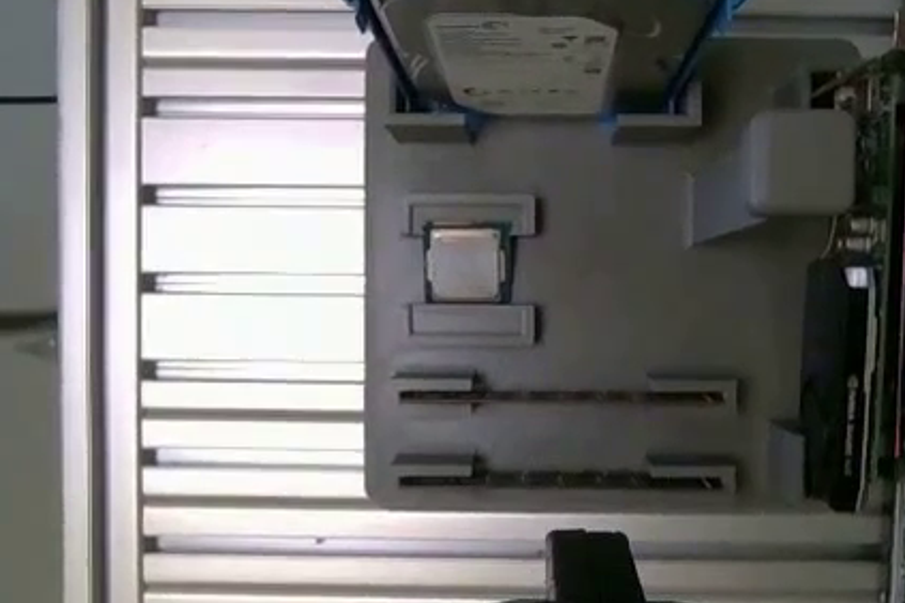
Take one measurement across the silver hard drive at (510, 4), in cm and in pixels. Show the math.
Real span ≈ 11.1 cm
Edges: (348, 0), (733, 10)
Span in pixels = sqrt((733 - 348)^2 + (10 - 0)^2) = 385 px
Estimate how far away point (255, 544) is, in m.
0.382
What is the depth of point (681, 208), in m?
0.367
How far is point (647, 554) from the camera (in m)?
0.382
